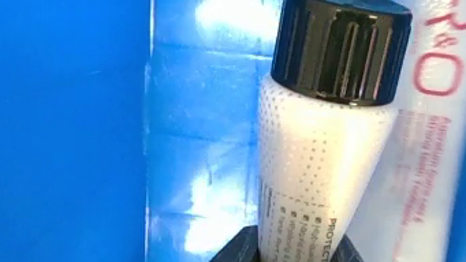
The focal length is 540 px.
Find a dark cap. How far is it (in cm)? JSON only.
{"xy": [340, 38], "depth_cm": 10.1}
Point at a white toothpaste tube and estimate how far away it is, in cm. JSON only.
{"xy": [399, 232], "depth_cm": 20.2}
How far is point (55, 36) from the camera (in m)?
0.135
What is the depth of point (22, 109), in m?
0.125
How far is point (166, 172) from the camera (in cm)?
21.6
